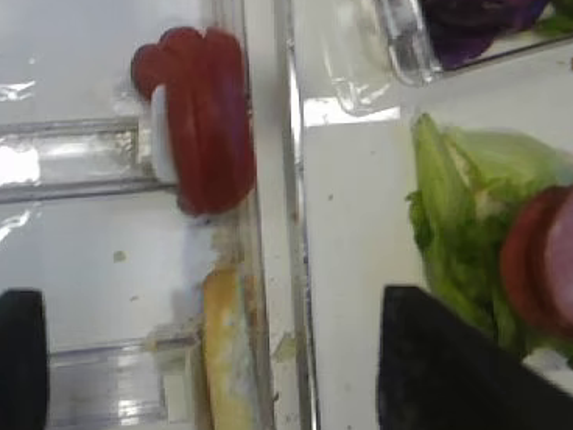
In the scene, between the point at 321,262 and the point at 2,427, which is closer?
the point at 2,427

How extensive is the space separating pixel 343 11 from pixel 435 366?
296 millimetres

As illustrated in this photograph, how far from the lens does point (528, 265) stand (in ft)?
1.116

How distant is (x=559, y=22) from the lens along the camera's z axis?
1.273ft

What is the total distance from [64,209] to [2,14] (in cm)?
9.4

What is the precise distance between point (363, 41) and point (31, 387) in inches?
11.56

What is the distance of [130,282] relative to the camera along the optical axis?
346 mm

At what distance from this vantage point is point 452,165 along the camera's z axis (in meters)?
0.367

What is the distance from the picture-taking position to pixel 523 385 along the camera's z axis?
0.091m

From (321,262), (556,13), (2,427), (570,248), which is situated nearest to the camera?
(2,427)

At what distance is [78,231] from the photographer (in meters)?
0.341

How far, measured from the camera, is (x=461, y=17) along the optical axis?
1.204ft

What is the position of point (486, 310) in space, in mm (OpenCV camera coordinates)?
(89, 42, 358)

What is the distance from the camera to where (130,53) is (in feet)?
1.145

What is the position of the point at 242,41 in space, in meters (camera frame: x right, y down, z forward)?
(-0.021, -0.082, 0.356)

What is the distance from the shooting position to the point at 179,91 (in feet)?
0.974

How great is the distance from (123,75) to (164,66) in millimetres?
53

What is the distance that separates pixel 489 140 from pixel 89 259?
196 mm

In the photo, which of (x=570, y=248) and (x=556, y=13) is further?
(x=556, y=13)

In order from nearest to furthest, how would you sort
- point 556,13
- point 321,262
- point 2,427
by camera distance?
point 2,427 < point 321,262 < point 556,13

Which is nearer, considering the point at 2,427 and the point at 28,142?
the point at 2,427

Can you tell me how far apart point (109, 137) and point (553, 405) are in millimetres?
286

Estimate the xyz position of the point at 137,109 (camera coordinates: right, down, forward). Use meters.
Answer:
(-0.069, -0.049, 0.348)
